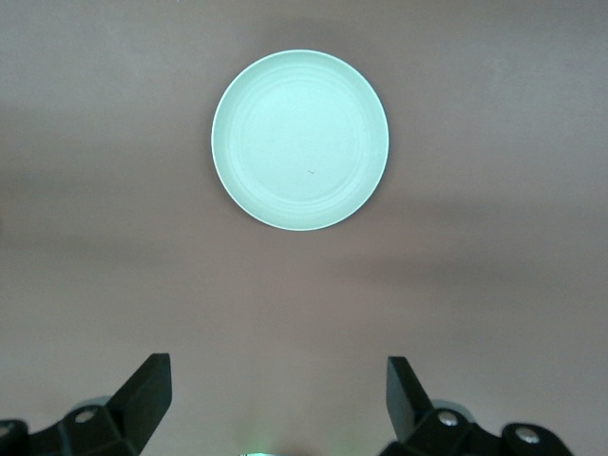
Question: In which direction and by how much should the end effector translate sideways to align with the green plate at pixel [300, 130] (millimeters)? A rough figure will do. Answer in a sentence.
Answer: The sideways correction needed to align the end effector with the green plate is 6 millimetres to the right.

Question: Please tell me how far I should go up or down in the gripper's frame to center on the green plate. Measure in millimeters. A rough figure will do. Answer in a sentence.
Answer: Measured in the wrist cam image, the green plate's vertical distance from the end effector's aim line is 151 millimetres up.

Question: How far past the fingertips, in the pointing direction, is the green plate (millimeters)? A rough figure will do. Answer in a sentence.
Answer: In the pointing direction, the distance still to close between the jaws and the green plate is 337 millimetres.

